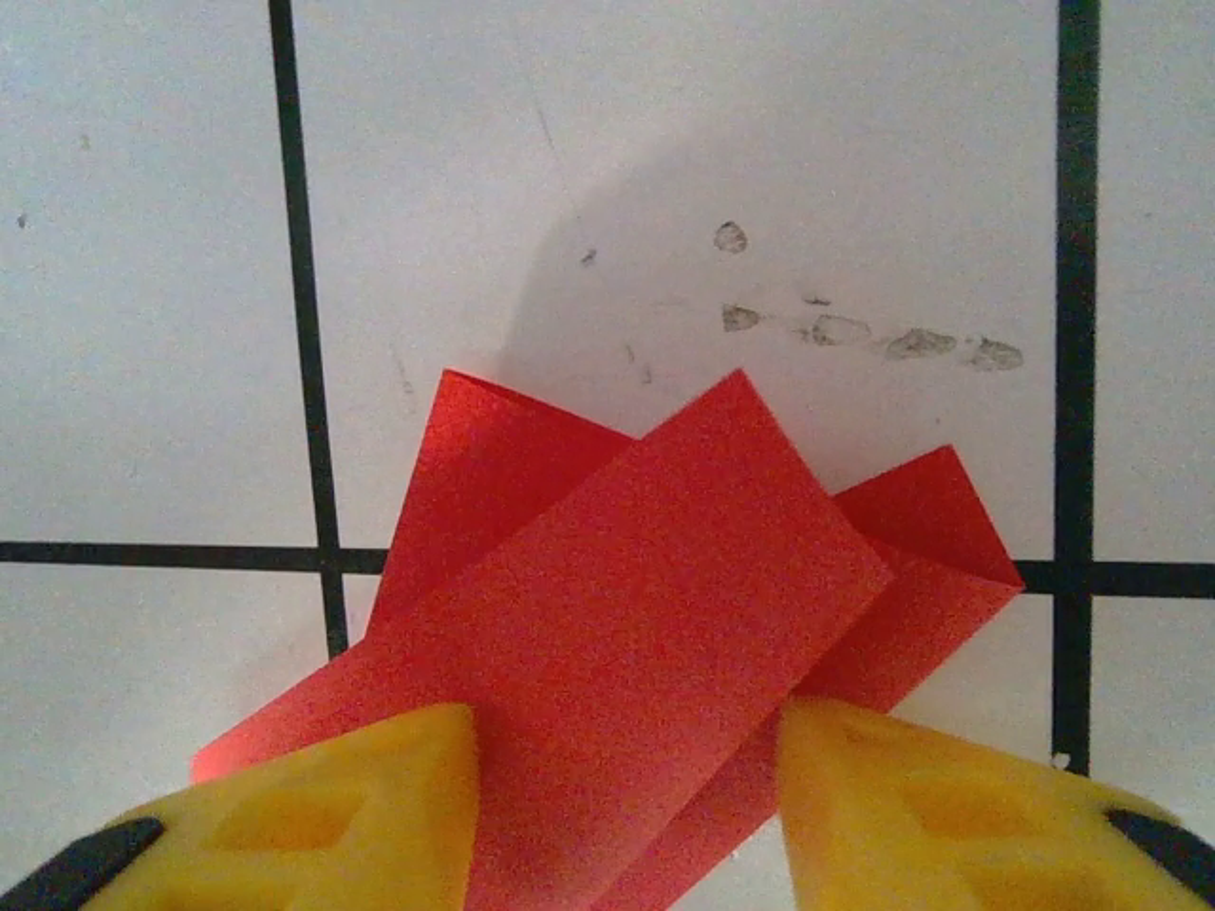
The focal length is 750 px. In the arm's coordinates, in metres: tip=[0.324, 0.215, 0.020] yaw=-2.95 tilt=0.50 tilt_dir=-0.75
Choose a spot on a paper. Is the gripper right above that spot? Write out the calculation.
Paper: at (631, 634)
Spot straight below the gripper: (623, 740)
Error right in the image ≈ 0.004 m
Error up in the image ≈ 0.016 m
Image right, in the arm's axes = (cos(yaw), sin(yaw)) = (cos(-2.95), sin(-2.95)) = (-0.982, -0.190)
Image up, in the arm's axes = (-sin(yaw), cos(yaw)) = (0.190, -0.982)
Move = error right × image right + error up × image up = 0.004 × (-0.982, -0.190) + 0.016 × (0.190, -0.982) = (-0.001, -0.016) m
New position = tip + move = (0.324, 0.215) + (-0.001, -0.016) = (0.323, 0.199) m
Distance to move = √((-0.001)² + (-0.016)²) = 0.016 m
Lined up (within 0.02 m)? 0.016 < 0.02, so yes
